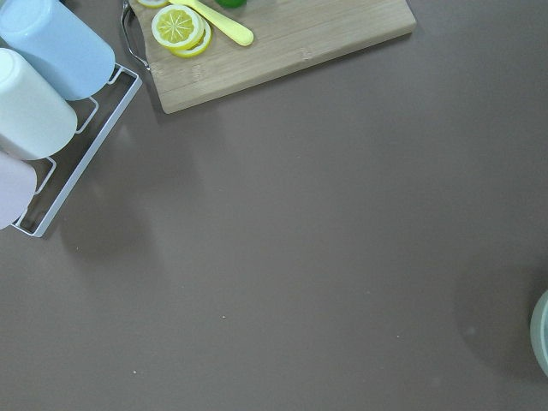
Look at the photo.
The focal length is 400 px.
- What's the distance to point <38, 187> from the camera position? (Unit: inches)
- Approximately 18.7 in.
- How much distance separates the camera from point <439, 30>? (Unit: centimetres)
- Depth: 50.1 cm.
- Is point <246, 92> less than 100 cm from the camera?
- Yes.
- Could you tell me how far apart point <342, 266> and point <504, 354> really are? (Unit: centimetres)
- 19.0 cm
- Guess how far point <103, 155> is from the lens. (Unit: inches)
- It's 19.0 in away.
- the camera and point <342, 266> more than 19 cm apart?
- Yes.
